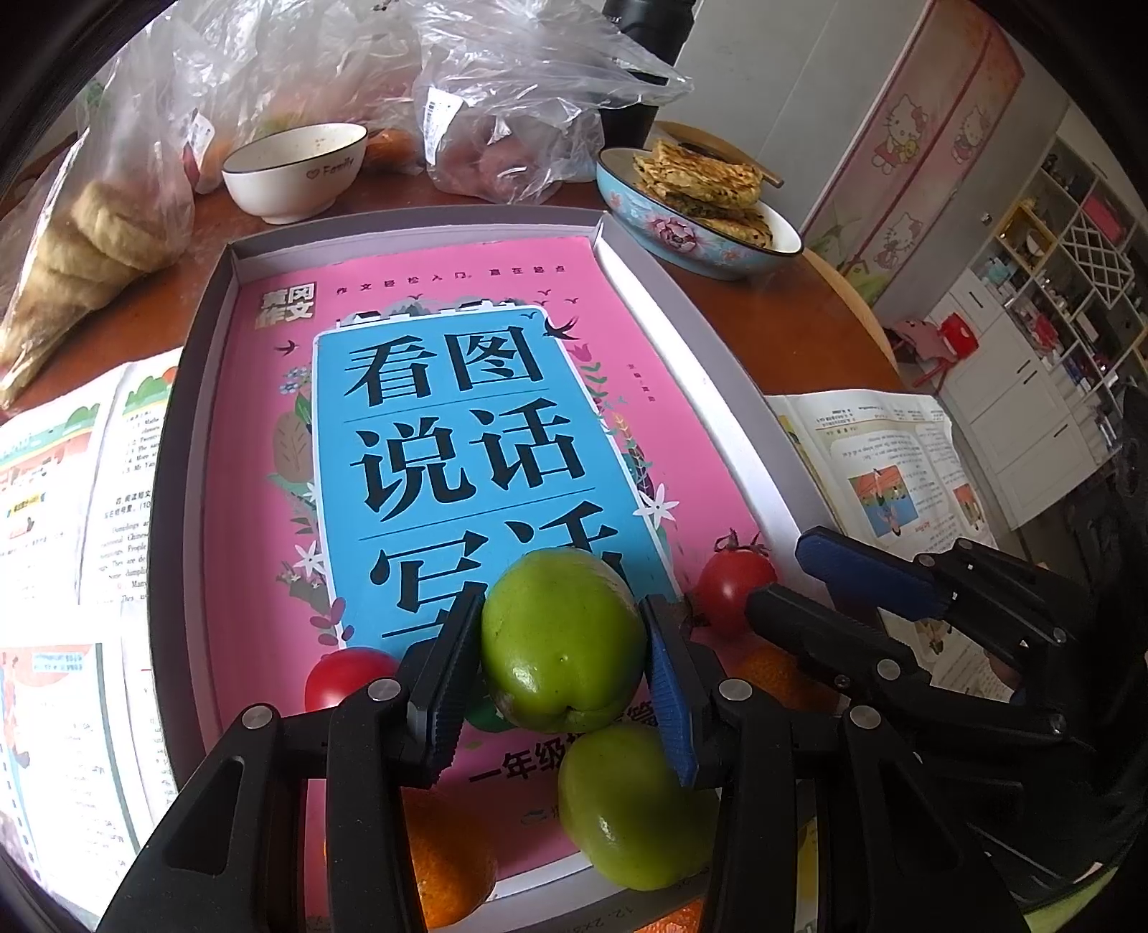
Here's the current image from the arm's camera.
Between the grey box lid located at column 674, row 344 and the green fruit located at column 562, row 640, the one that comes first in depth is the green fruit.
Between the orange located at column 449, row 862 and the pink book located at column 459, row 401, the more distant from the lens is the pink book.
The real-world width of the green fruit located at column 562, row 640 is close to 4 cm.
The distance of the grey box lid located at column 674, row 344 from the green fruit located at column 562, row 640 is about 17 cm.
